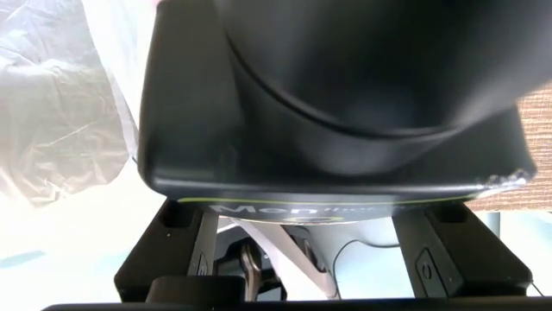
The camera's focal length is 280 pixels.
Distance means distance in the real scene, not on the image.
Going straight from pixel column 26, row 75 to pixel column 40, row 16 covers 4.6 cm.
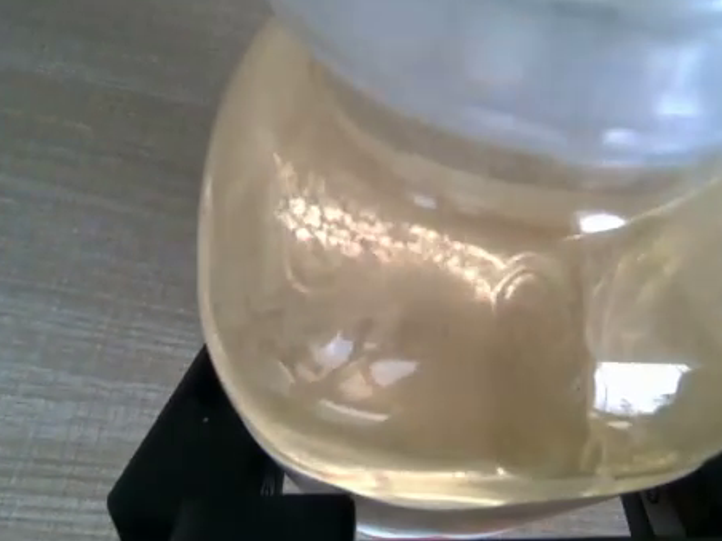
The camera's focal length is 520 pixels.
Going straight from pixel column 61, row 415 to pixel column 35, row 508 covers 2.5 cm.
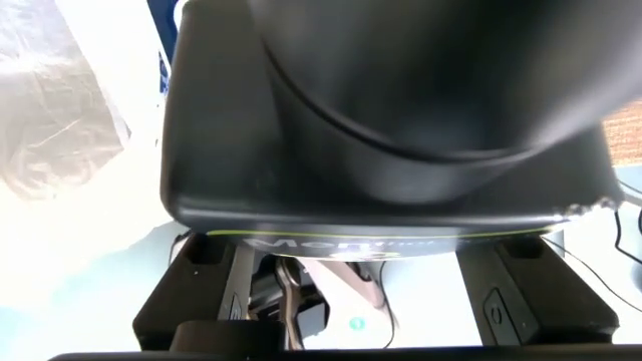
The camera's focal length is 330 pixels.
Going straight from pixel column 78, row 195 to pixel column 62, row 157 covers 3.4 cm.
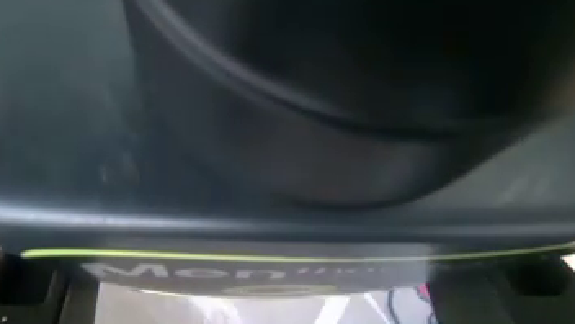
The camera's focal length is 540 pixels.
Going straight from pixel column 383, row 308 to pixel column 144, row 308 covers 10.5 cm.
